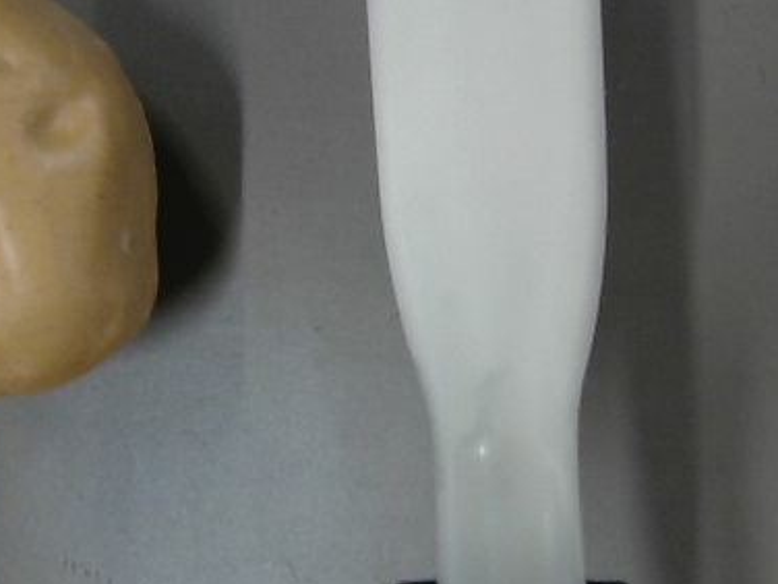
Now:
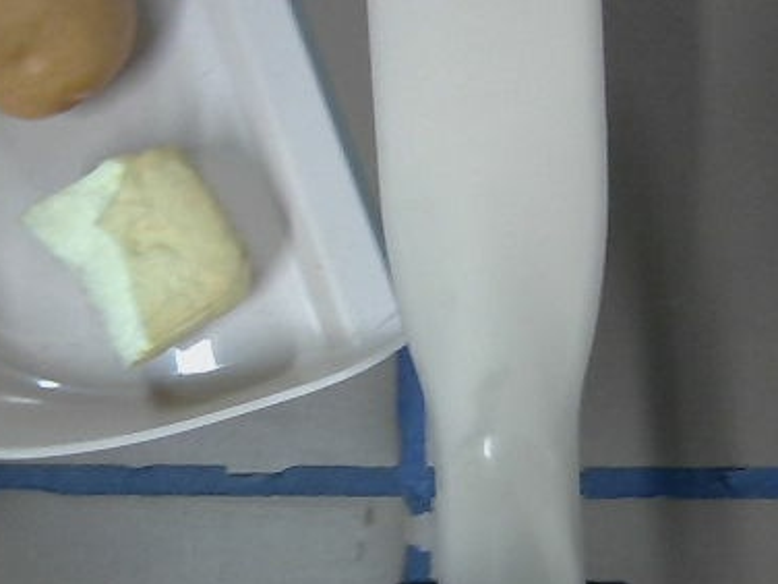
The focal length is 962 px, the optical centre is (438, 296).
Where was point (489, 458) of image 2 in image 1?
moved
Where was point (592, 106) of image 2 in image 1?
moved
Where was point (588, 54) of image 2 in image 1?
moved
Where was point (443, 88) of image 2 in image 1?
moved
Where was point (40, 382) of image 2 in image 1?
out of view
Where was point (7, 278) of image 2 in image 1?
out of view
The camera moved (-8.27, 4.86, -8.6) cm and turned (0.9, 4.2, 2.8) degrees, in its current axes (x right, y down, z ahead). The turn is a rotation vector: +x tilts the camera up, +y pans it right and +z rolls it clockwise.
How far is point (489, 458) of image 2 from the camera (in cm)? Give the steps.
Same point in image 1: it moved, so can't triangulate
Estimated depth ≈ 14.6 cm
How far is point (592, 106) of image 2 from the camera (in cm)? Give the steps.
Same point in image 1: it moved, so can't triangulate
Estimated depth ≈ 15.2 cm
